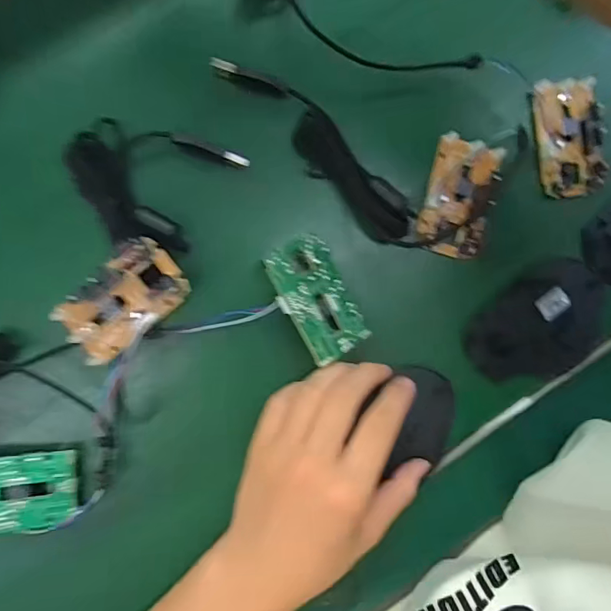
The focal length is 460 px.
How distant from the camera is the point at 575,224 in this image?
1.095 ft

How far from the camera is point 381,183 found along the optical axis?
29.7 cm

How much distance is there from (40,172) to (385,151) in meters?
0.250

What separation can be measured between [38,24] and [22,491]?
29.0 centimetres

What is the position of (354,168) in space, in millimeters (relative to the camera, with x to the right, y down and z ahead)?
(32, -89, 301)

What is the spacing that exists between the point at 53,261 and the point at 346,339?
0.707 feet

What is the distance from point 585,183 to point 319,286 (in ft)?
0.693

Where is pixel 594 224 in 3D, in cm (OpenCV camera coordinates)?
(20.9, -5.9, 33.5)

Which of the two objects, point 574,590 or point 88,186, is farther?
point 88,186

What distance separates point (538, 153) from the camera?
0.332 metres

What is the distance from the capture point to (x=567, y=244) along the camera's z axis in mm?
334

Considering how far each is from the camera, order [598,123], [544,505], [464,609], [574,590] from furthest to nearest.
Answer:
[598,123], [544,505], [464,609], [574,590]

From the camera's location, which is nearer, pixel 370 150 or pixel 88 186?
pixel 88 186

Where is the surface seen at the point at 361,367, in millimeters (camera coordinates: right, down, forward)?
(36, 39, 293)

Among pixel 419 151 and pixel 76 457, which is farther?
pixel 419 151

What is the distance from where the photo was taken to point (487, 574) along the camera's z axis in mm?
245

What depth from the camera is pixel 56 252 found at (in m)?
0.330

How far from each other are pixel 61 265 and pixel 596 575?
1.185 ft

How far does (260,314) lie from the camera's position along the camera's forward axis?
0.297 meters

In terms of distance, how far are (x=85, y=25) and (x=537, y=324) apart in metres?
0.368

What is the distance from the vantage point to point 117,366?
29.4 centimetres

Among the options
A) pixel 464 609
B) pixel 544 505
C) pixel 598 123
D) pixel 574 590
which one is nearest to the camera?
pixel 574 590

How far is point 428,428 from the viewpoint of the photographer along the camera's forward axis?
32.0cm
